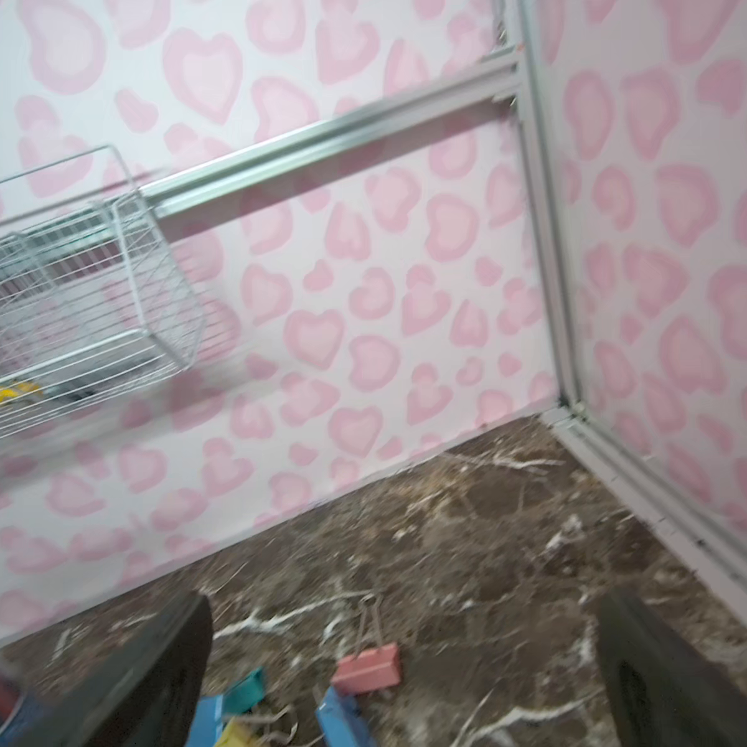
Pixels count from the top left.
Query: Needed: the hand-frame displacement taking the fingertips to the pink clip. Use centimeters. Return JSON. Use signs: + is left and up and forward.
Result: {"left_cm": 2, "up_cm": -25, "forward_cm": 13}
